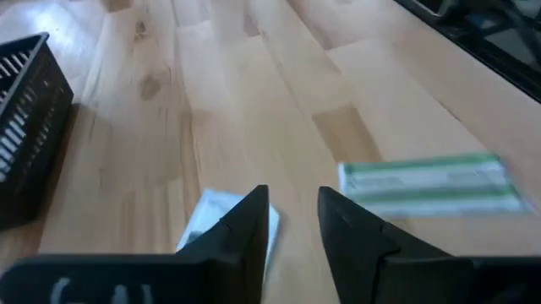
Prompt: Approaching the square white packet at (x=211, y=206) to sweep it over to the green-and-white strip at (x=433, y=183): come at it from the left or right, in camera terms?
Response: left

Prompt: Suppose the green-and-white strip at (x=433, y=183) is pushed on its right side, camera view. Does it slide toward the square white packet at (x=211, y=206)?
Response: yes

